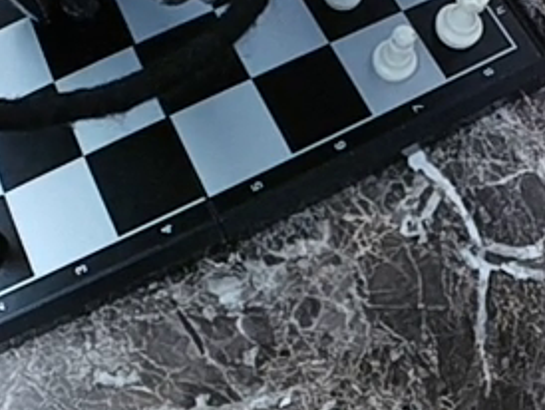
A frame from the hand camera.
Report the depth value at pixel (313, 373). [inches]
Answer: About 9.0 in.
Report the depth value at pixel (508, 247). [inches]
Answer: About 9.4 in.
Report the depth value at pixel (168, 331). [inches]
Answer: About 9.1 in.
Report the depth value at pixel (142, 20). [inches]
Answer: About 9.5 in.
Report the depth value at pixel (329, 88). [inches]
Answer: About 9.3 in.
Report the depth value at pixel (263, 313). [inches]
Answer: About 9.2 in.
